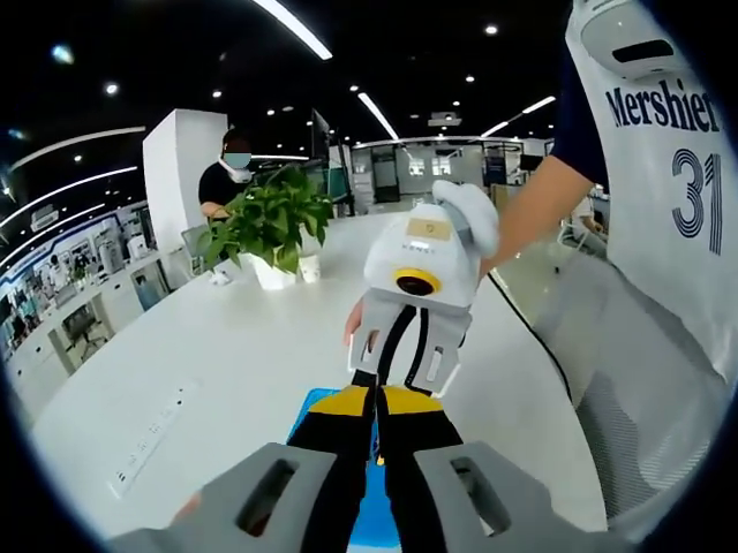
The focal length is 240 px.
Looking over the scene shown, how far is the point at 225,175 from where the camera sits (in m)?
1.170

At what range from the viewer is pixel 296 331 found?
0.478 metres

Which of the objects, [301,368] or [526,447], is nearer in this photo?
[526,447]

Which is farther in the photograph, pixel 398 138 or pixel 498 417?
pixel 398 138

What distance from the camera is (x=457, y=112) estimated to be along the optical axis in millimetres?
4042

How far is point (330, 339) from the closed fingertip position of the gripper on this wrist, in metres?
0.343

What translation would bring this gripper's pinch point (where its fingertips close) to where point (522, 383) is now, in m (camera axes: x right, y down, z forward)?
(0.213, 0.092, 0.161)

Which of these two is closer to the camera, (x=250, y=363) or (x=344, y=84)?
(x=250, y=363)

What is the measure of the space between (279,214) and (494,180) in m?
5.747

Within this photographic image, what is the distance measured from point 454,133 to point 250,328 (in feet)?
19.768

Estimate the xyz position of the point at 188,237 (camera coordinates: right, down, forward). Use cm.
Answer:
(-205.3, -45.0, 212.5)

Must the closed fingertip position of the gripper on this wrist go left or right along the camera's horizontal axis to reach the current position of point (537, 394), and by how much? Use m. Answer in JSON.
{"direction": "right", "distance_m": 0.225}

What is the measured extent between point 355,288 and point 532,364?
458mm

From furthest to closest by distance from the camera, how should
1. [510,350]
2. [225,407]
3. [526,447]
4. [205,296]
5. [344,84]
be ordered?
[344,84], [205,296], [510,350], [225,407], [526,447]

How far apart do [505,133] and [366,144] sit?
3459mm

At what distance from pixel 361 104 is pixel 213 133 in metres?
2.650

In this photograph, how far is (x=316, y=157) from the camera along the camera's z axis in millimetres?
1513

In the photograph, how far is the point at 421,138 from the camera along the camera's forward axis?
499.4 cm

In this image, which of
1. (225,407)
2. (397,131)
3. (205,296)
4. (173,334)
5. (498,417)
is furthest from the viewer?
(397,131)

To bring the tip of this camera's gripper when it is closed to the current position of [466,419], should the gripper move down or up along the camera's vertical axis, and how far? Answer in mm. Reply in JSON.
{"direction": "down", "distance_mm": 118}

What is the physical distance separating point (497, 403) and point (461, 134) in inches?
240.13

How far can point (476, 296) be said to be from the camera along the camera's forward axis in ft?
1.700

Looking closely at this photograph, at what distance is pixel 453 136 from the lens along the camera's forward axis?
4.840 m

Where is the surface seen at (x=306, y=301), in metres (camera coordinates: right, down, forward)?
(-0.167, 0.059, 0.599)

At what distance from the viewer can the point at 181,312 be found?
0.608 meters

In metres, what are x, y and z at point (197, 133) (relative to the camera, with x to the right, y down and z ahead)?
(-2.235, -1.860, 2.089)

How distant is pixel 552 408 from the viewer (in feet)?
0.720
